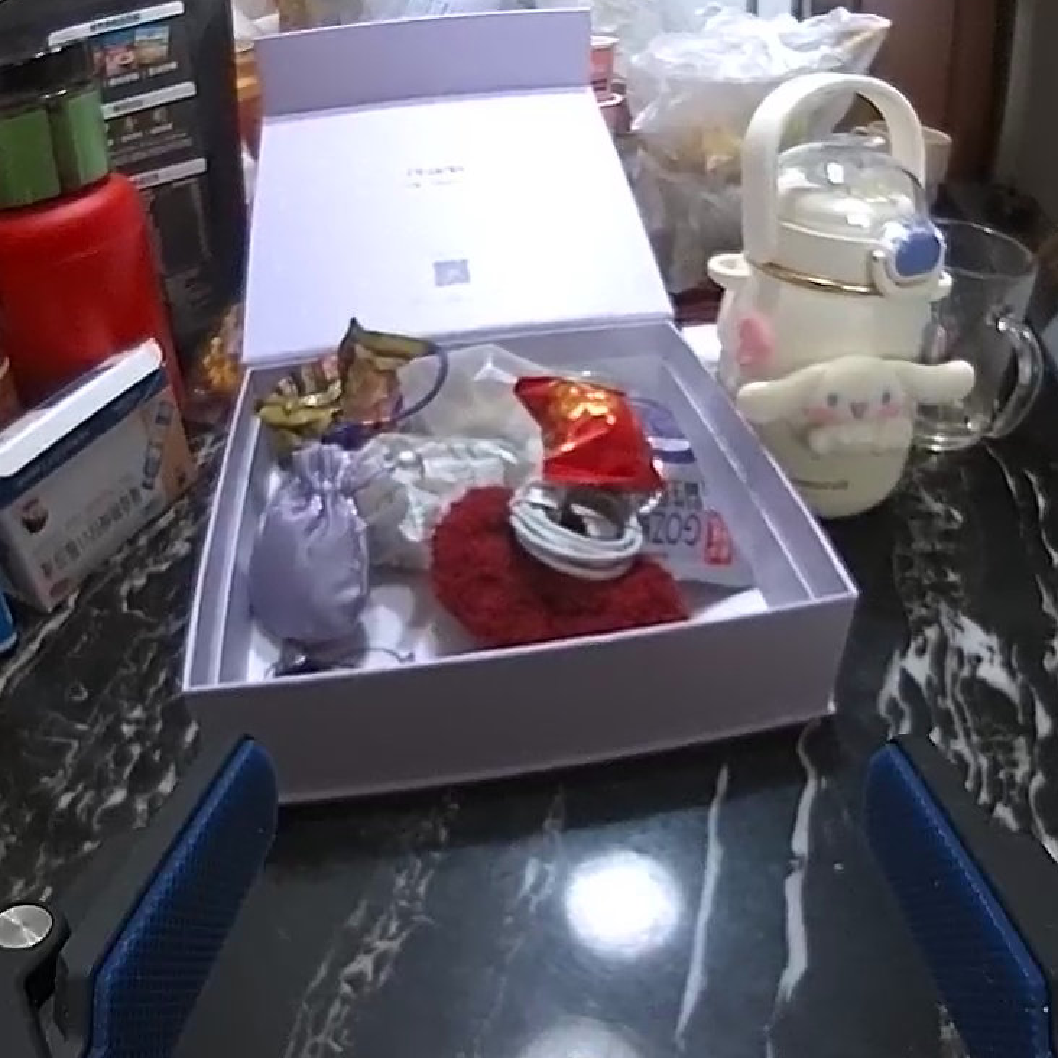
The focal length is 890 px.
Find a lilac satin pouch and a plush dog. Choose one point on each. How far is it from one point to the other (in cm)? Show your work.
Lilac satin pouch: pixel (310, 558), depth: about 32.1 cm
Plush dog: pixel (846, 375), depth: about 34.0 cm
Offset across the image: about 21.8 cm
Depth offset = 34.0 - 32.1 = 1.9 cm
Straight-line distance = sqrt(offset across the image^2 + depth offset^2) = sqrt(21.8^2 + 1.9^2) = 21.9 cm
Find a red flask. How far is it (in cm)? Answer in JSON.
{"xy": [71, 291], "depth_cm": 38.7}
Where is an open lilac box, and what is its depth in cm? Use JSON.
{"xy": [519, 732], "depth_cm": 28.4}
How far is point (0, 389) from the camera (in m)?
0.365
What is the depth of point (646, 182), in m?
0.594
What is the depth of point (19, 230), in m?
0.363
